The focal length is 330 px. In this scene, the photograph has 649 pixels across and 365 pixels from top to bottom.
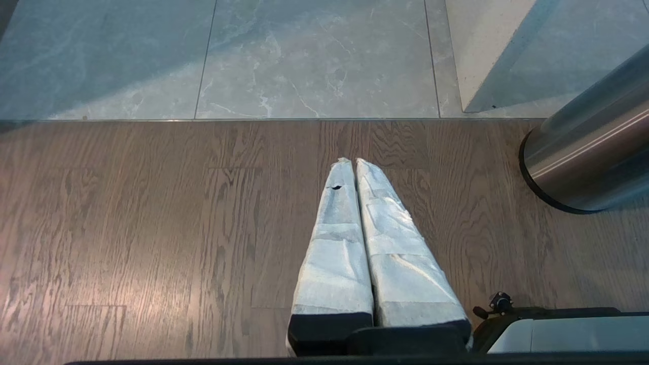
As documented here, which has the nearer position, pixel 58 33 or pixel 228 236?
pixel 228 236

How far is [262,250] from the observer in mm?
696

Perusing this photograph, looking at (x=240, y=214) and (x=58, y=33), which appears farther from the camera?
(x=58, y=33)

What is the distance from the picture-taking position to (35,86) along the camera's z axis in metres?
0.864

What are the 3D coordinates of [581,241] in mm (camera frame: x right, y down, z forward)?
(547, 114, 688)

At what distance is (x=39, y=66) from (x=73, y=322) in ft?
2.287

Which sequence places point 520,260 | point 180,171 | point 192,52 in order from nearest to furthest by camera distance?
1. point 520,260
2. point 180,171
3. point 192,52

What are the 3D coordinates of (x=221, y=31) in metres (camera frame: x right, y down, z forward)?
(-0.285, -0.438, 0.921)

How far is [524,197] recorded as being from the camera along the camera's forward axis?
72.6 cm

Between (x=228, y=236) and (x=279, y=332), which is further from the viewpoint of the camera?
(x=228, y=236)

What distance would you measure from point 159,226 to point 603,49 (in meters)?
1.199

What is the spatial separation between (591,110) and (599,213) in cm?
26.0

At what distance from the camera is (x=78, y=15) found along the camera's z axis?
0.955 meters

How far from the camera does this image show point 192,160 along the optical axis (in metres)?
0.776

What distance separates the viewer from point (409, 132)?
2.593ft

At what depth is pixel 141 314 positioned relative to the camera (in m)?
0.656

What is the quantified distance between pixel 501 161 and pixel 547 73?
300 millimetres

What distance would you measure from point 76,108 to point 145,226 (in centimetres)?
39.3

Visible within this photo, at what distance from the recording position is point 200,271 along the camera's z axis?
683 mm

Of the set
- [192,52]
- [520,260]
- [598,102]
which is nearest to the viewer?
[598,102]

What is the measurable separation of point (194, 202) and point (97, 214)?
0.716 feet

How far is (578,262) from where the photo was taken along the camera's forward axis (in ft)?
2.210

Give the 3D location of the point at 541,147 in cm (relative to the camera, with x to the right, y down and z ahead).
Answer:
(46.4, -8.5, 69.5)
